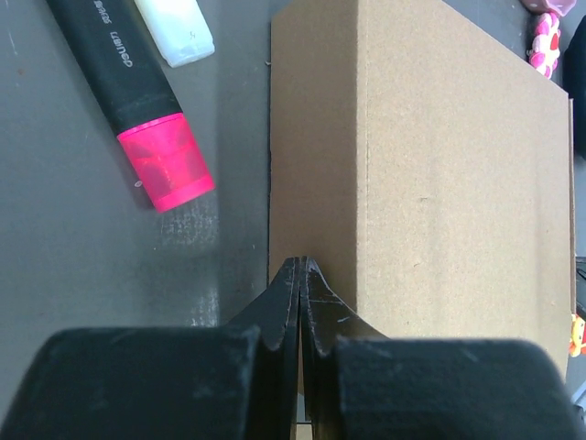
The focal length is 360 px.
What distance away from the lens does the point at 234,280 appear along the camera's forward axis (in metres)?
0.169

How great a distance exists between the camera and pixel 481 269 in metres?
0.198

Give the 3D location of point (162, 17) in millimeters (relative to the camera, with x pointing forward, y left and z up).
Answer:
(138, 52, 79)

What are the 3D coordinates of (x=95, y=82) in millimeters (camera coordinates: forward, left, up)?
(124, 71, 48)

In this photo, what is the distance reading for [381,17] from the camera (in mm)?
146

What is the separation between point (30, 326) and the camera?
12.1cm

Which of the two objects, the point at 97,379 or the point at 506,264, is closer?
the point at 97,379

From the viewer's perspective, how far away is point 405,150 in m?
0.157

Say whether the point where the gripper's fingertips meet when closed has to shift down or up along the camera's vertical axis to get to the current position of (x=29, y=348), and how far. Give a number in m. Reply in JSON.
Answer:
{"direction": "down", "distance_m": 0.024}

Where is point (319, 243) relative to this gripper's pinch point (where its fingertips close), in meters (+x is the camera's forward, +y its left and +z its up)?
(0.003, -0.008, 0.010)

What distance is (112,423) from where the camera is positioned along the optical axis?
2.9cm

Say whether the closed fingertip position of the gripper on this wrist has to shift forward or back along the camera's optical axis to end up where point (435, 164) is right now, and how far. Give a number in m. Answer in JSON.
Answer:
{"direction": "forward", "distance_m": 0.021}

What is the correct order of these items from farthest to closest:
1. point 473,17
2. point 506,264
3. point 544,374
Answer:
point 473,17
point 506,264
point 544,374

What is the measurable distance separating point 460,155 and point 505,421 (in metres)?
0.177

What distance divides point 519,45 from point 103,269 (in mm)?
447

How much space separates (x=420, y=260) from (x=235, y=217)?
8.8cm

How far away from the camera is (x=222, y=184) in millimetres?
165

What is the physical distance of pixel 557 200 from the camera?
0.275 metres

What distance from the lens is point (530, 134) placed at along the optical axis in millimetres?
244

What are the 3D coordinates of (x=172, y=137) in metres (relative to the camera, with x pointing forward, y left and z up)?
(0.134, 0.047, 0.031)

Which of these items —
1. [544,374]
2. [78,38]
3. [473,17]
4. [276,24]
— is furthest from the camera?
[473,17]

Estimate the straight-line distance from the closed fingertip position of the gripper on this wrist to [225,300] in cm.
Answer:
4.2

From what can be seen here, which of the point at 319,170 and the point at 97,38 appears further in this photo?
the point at 319,170

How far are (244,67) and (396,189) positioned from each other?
9.3cm

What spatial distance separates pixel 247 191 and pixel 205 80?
53 millimetres

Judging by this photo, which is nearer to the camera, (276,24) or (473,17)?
(276,24)

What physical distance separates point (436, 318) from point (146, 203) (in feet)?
0.462
